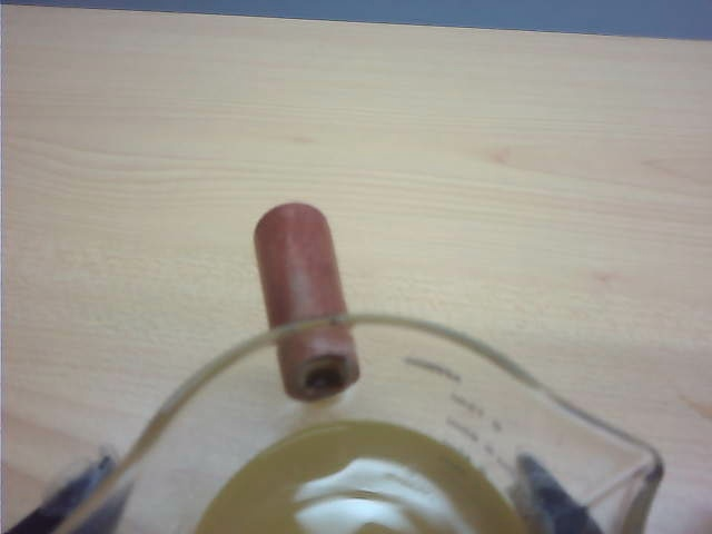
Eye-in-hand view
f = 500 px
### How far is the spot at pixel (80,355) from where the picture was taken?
Somewhere near 141 mm.

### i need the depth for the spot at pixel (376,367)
The spot at pixel (376,367) sits about 140 mm away.

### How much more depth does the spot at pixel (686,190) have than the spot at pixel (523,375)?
The spot at pixel (686,190) is farther by 77 mm.

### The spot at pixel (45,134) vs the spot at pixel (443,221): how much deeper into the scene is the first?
by 47 mm

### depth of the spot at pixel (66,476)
114 mm.

